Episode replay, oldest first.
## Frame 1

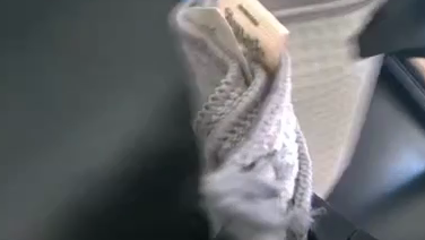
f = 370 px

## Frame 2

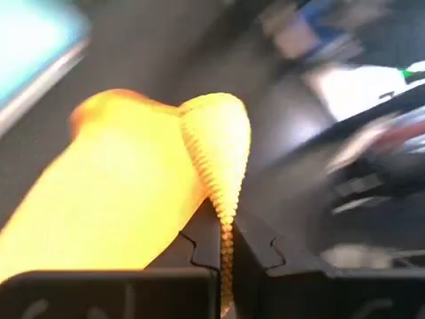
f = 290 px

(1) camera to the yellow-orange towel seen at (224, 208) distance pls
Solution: 91 millimetres
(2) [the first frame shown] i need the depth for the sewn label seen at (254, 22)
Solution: 100 millimetres
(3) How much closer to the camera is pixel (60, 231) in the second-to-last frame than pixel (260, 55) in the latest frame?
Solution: 351 millimetres
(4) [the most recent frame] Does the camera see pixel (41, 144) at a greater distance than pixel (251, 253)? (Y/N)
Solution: Y
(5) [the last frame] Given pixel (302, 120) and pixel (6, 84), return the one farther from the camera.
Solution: pixel (302, 120)
